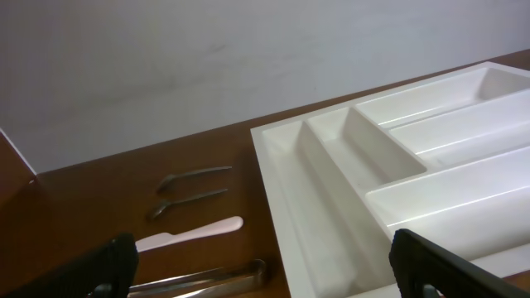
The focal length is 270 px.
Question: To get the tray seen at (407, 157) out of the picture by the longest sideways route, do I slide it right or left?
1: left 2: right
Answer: 1

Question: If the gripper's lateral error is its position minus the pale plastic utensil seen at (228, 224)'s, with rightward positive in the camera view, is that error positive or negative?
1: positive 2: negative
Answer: 1

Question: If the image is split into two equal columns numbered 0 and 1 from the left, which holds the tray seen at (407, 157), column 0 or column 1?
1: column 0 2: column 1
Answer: 2

